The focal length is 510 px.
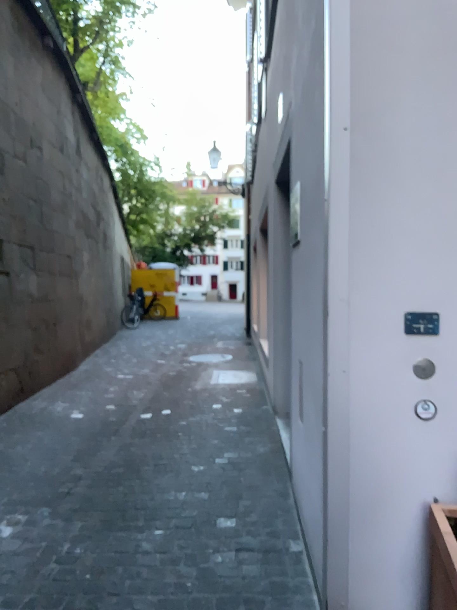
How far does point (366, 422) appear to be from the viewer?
1775 mm

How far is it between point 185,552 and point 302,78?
7.17ft

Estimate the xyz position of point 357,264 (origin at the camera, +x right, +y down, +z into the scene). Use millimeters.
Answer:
(449, -117, 1779)

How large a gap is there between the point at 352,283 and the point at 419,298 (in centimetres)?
22

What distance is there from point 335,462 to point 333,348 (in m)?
0.40

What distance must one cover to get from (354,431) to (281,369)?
85.9 inches

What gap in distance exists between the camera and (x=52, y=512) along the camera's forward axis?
9.32 ft

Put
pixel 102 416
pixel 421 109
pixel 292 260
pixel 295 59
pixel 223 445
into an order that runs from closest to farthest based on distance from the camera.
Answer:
pixel 421 109 → pixel 295 59 → pixel 292 260 → pixel 223 445 → pixel 102 416

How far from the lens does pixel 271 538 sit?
2.45 meters

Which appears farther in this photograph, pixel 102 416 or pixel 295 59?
pixel 102 416

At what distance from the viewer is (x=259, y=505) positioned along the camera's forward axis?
281 cm

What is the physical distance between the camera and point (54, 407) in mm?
4789

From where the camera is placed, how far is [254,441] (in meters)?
3.84

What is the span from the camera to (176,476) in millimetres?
3242

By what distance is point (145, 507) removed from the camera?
284 centimetres

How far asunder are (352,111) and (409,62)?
0.24 meters

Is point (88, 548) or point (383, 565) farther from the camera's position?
point (88, 548)

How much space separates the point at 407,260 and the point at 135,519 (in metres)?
1.95

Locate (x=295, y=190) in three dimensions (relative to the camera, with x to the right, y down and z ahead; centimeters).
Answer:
(32, -51, 243)

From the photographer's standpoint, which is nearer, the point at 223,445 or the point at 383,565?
the point at 383,565

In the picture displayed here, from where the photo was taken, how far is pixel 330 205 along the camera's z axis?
5.79ft

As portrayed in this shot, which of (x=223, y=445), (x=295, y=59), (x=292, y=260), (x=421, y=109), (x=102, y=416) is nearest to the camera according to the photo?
(x=421, y=109)

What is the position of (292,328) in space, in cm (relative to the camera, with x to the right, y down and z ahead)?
(33, 15, 259)
